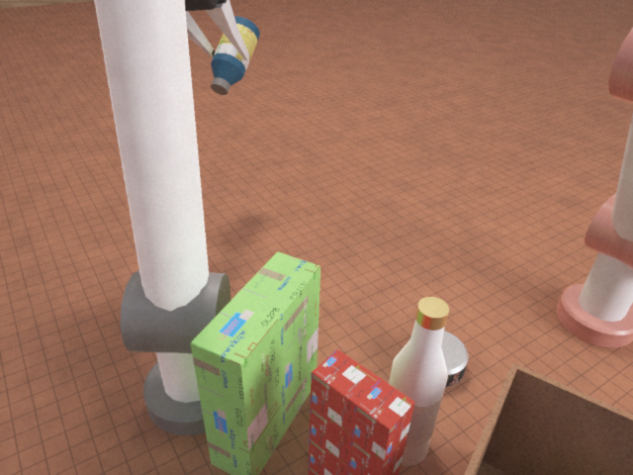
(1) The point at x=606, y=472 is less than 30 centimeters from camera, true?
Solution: no
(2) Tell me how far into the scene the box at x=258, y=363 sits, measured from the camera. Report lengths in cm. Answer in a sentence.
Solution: Its depth is about 49.1 centimeters.
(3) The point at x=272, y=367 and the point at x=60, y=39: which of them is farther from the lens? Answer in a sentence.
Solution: The point at x=60, y=39 is deeper.
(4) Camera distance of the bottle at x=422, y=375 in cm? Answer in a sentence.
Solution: Its depth is about 51.5 centimeters.
